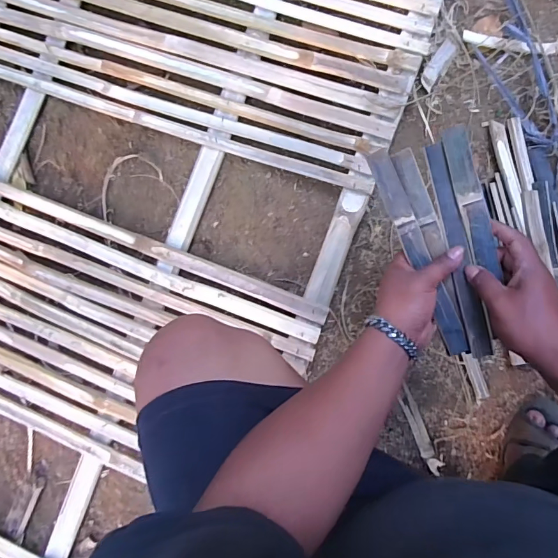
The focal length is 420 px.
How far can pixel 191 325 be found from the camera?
1.659ft

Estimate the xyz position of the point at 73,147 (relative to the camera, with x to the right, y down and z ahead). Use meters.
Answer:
(-0.409, -0.270, 0.873)

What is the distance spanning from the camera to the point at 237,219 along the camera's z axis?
795mm

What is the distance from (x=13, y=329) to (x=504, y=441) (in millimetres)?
919

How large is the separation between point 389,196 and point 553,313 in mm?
205

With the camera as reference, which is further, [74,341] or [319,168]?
[74,341]

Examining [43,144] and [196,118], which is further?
[43,144]

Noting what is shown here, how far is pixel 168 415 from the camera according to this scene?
18.12 inches

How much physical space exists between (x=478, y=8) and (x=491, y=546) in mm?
808

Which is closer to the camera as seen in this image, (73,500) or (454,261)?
(454,261)

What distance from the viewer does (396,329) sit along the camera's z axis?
42.2 cm

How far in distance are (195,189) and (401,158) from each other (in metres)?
0.46

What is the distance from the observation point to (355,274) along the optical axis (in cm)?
74.9

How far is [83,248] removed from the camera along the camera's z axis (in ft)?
2.81

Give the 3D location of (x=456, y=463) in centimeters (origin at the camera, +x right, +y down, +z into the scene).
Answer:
(30.4, 30.7, 72.2)

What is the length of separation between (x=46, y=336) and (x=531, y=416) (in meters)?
0.88

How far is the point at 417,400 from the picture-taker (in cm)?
72.7

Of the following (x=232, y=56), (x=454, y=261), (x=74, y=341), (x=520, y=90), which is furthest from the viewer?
(x=74, y=341)

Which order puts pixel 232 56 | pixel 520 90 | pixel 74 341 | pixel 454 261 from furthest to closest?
pixel 74 341
pixel 232 56
pixel 520 90
pixel 454 261

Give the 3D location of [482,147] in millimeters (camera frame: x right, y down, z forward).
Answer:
(362, -232, 684)

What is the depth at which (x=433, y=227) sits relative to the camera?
46.2cm

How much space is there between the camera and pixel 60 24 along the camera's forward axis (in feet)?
2.79

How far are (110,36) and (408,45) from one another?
58.5 cm
